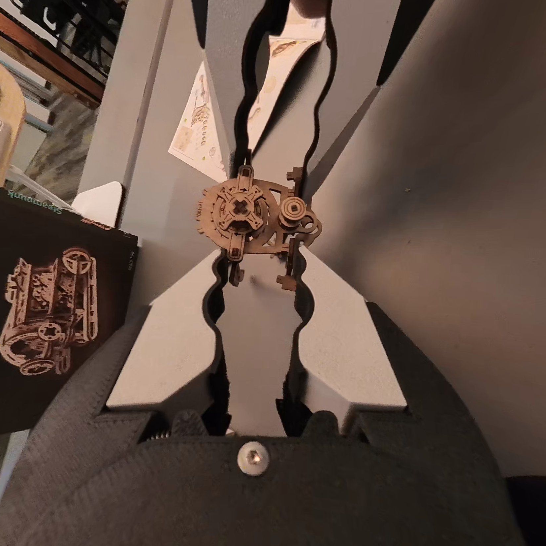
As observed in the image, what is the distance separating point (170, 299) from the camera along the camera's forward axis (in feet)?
0.312

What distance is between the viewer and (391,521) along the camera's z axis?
1.71 inches

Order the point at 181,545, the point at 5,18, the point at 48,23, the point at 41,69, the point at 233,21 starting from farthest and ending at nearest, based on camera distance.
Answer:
the point at 41,69 > the point at 48,23 > the point at 5,18 > the point at 233,21 > the point at 181,545

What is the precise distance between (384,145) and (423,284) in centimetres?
9.9

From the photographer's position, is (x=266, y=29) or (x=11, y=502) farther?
(x=266, y=29)

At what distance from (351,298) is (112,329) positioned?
0.941 ft

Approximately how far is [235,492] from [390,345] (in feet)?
0.181

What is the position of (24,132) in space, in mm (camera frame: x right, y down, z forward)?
(-2985, -1684, 3060)

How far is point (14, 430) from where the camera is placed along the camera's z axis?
21.4cm

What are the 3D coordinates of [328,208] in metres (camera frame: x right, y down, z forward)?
(0.041, -0.048, 0.199)

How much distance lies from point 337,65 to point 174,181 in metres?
0.246

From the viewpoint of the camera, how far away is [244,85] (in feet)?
0.398

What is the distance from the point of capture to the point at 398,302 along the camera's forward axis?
0.162 m

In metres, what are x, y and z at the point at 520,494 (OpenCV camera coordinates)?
(0.104, 0.093, 0.116)

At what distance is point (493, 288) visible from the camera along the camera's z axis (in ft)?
0.464

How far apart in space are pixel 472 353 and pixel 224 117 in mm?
172

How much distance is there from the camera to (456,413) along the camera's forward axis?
2.47 inches

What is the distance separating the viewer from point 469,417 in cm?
6.2

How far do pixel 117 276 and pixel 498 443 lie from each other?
33.6 centimetres

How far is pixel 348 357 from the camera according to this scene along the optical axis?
7.5 cm

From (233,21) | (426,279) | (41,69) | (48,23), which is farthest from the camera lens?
(41,69)

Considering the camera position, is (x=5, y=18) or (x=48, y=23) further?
(x=48, y=23)

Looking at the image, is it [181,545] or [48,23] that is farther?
[48,23]
